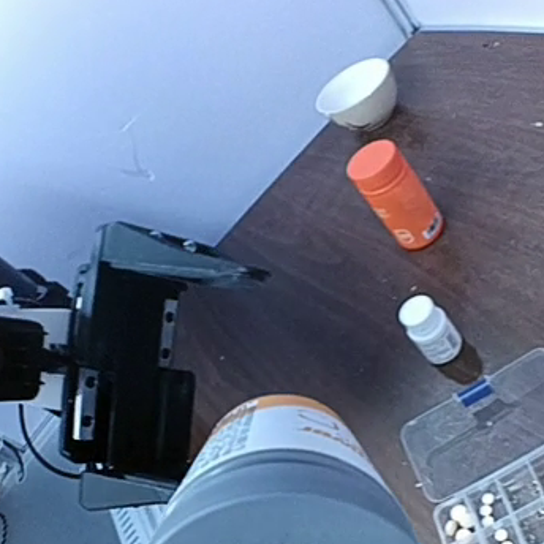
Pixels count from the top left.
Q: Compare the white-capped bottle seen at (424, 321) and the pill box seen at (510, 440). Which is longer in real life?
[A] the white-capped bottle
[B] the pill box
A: [B]
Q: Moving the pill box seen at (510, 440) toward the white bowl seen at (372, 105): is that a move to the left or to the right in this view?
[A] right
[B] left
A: [B]
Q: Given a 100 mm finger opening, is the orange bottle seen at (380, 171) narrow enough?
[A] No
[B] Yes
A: [B]
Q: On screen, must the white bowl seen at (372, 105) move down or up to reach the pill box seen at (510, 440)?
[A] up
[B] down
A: [B]
